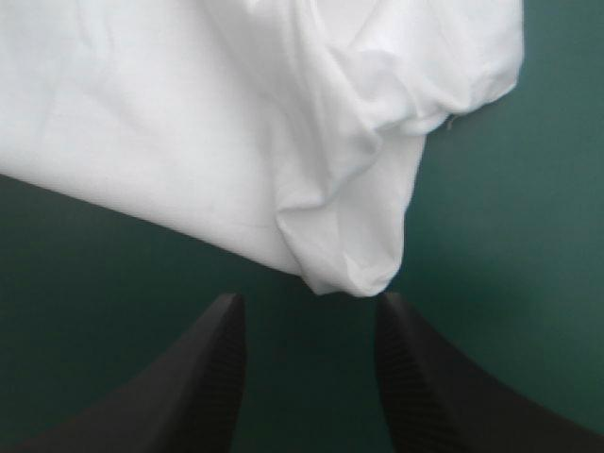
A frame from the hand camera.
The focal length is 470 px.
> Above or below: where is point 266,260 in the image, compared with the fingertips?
above
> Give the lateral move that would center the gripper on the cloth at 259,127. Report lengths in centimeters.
1.5 left
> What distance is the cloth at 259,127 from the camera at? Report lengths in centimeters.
14.9
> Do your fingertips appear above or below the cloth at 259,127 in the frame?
below
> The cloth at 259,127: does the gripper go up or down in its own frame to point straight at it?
up
